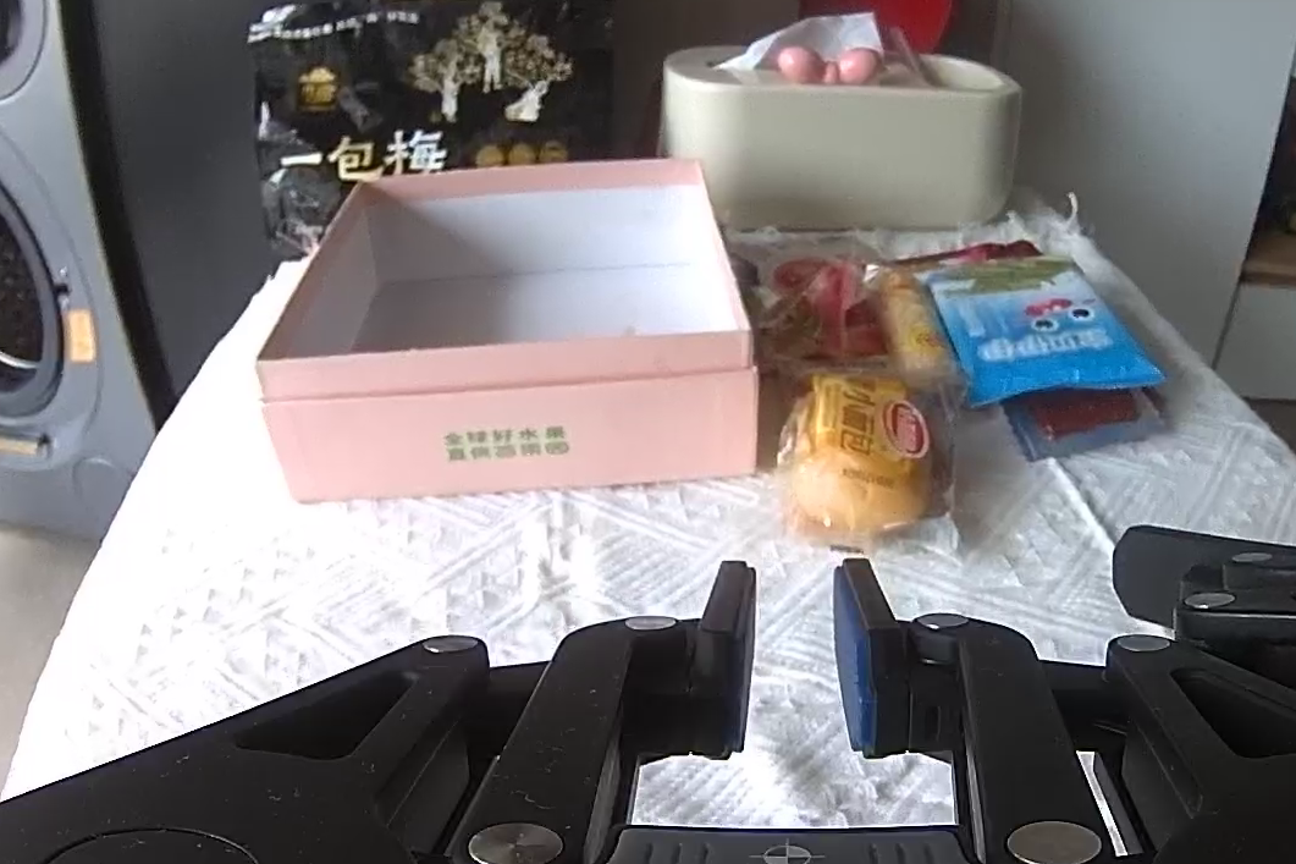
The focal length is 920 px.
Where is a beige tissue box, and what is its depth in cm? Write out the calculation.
Location: (843, 141)
Edge pixels: (660, 136), (1015, 149)
Span in the image = sqrt((1015 - 660)**2 + (149 - 136)**2) = 355 px
Physical span ~ 23.7 cm
Distance from the camera = focal length * physical span / span in the image = 920 * 23.7 / 355 = 61.4 cm
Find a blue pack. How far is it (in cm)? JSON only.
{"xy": [1038, 330], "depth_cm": 43.0}
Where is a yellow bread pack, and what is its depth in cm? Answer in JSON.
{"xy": [861, 458], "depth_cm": 33.5}
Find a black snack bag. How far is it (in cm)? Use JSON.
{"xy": [440, 104], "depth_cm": 52.6}
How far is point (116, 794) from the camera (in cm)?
5.4
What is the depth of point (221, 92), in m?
0.69
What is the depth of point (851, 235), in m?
0.59
